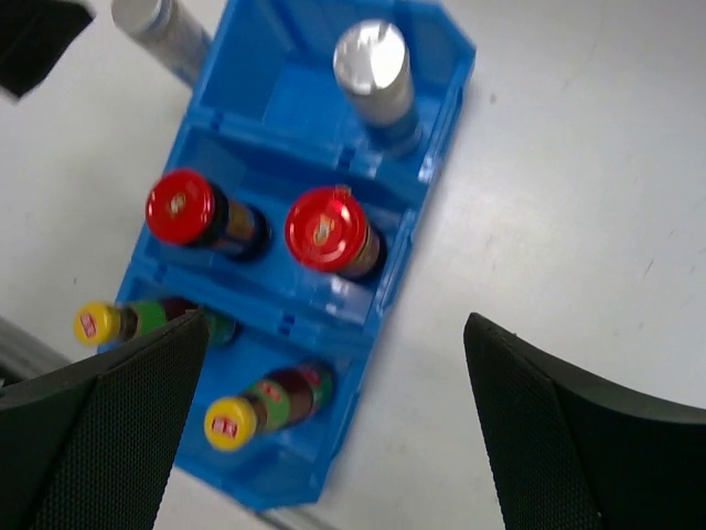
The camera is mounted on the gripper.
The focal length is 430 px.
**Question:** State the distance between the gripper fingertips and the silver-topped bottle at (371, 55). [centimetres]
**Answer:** 25.7

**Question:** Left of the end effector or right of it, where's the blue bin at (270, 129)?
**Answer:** left

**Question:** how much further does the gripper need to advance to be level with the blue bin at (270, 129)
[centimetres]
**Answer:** 26.6

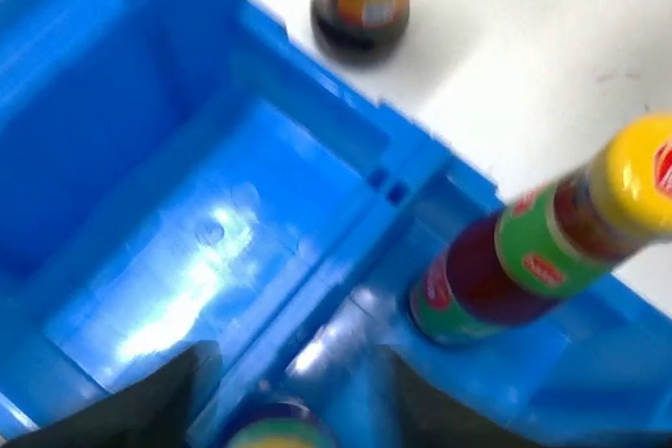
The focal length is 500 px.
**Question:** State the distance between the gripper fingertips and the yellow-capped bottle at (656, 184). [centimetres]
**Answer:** 10.7

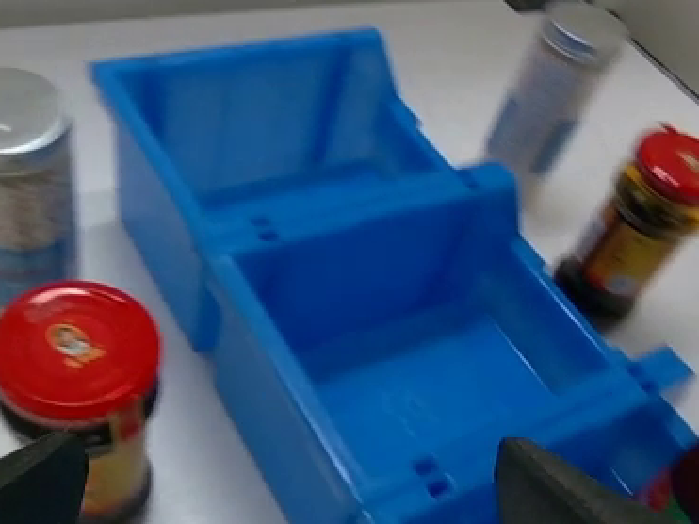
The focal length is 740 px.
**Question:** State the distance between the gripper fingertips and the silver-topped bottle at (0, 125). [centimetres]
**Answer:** 25.2

